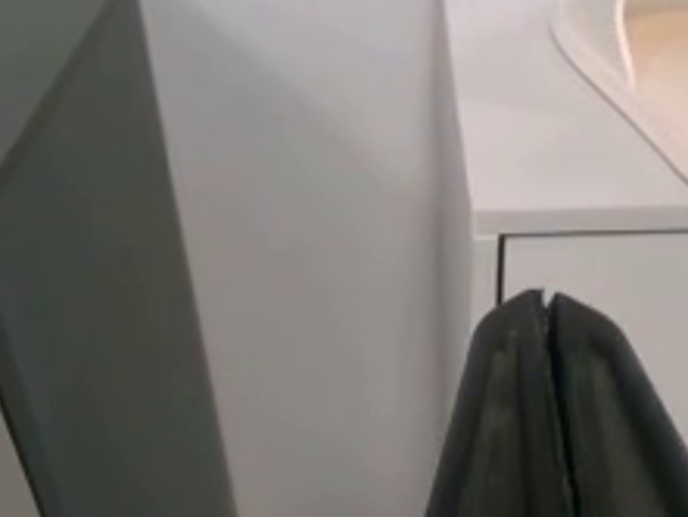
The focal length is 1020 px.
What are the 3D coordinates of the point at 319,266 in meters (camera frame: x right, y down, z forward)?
(-0.013, 0.006, 0.604)

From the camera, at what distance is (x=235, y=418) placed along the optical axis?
2.201 ft

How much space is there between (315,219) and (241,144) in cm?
5.9

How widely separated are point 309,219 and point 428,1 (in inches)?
5.51

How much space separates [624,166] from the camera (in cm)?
32.4

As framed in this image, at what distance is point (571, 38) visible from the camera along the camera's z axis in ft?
1.286

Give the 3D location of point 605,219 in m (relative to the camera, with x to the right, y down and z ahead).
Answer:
(0.079, -0.012, 0.304)

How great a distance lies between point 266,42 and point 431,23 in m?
0.084

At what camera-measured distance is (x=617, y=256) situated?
308mm

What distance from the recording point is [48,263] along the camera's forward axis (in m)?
0.381

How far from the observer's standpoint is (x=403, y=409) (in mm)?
661

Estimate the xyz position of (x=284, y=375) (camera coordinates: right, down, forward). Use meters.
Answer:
(-0.036, 0.075, 0.650)

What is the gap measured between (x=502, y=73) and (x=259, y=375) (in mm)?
320

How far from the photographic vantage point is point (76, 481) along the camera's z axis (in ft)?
1.296

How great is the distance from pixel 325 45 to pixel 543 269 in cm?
25.8

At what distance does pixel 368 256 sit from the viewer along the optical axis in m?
0.598

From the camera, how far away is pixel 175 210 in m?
0.581
